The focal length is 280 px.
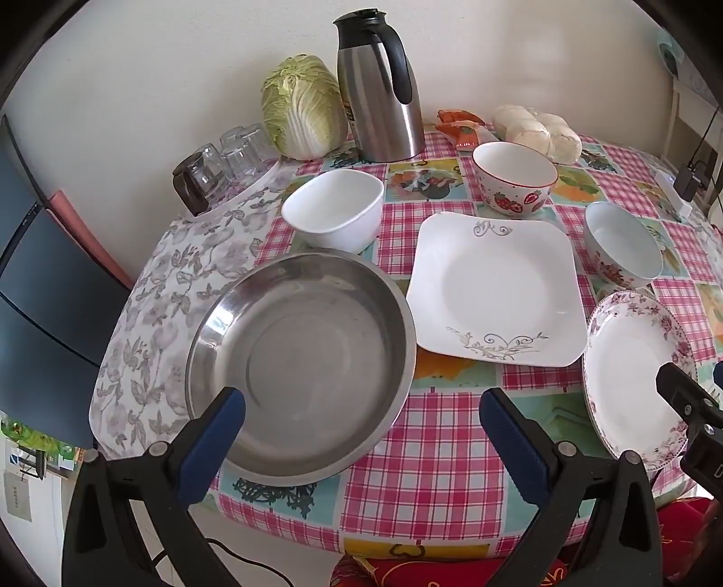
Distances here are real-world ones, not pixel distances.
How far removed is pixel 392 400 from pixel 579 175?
0.471 m

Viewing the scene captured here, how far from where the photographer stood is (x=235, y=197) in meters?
0.455

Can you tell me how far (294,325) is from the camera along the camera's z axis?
290mm

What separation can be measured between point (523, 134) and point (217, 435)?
19.69 inches

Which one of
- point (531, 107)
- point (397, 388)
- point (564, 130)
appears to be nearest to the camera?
point (397, 388)

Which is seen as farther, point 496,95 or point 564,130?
point 496,95

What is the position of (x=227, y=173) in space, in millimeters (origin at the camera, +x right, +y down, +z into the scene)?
(-263, -272, 456)

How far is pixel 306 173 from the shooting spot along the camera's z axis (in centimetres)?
46.5

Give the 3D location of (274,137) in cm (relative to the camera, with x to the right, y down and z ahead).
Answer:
(-16.0, -32.1, 42.5)

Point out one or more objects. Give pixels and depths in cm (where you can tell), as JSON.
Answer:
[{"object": "round stainless steel pan", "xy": [301, 361], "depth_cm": 26.5}, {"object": "square white plate", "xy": [495, 289], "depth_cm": 25.0}, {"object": "brushed-steel jug", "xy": [380, 86], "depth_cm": 31.5}, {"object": "plain white bowl", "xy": [335, 212], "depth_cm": 36.0}, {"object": "strawberry-printed bowl", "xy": [515, 181]}, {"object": "napa cabbage", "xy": [301, 111], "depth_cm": 36.8}]

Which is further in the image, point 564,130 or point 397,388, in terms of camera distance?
point 564,130

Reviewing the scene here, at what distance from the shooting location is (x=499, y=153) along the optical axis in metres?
0.310

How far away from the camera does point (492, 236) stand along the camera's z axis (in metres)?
0.273

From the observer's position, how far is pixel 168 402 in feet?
0.903

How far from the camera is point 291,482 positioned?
0.570 feet

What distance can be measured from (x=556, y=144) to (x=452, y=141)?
190mm

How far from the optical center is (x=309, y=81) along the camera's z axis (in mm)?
330

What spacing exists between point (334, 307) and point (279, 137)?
0.365 m
